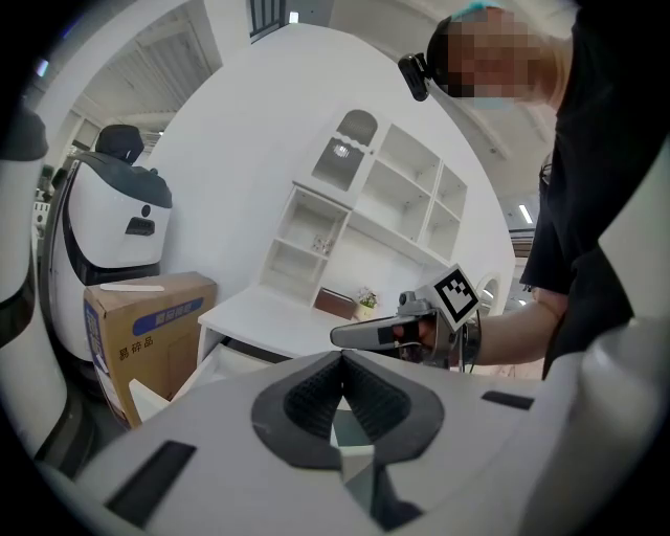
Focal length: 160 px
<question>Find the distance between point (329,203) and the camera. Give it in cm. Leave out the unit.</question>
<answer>68.7</answer>
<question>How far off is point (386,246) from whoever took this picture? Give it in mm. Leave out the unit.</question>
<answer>1008</answer>
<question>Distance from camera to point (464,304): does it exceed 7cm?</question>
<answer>Yes.</answer>
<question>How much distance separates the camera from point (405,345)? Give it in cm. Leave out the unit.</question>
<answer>16.4</answer>
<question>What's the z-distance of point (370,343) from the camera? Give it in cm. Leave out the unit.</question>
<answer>16.3</answer>
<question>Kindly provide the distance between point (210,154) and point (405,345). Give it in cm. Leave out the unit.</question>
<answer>133.1</answer>
